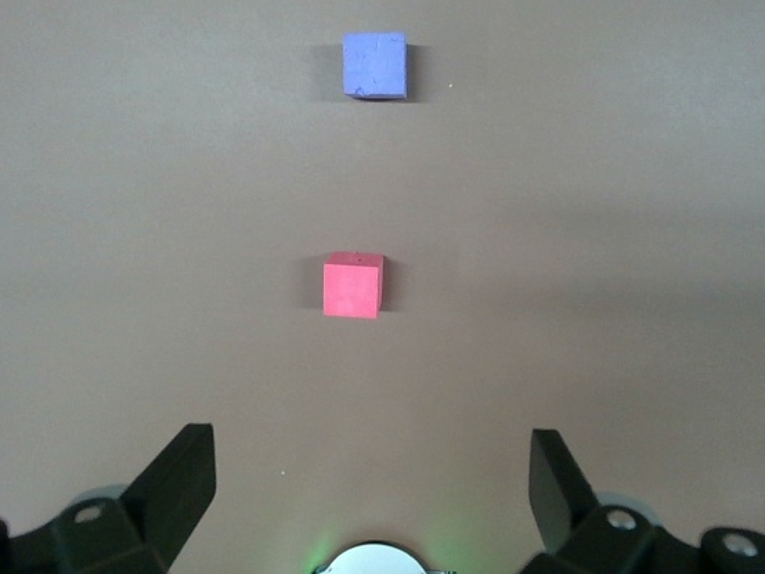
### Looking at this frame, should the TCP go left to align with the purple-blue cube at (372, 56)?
yes

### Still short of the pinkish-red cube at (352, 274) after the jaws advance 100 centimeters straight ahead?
no

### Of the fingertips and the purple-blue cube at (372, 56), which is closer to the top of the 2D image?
the purple-blue cube at (372, 56)

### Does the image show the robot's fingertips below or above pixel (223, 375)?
below

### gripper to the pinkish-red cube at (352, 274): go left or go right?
left

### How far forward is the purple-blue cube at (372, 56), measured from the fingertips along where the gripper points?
15 inches

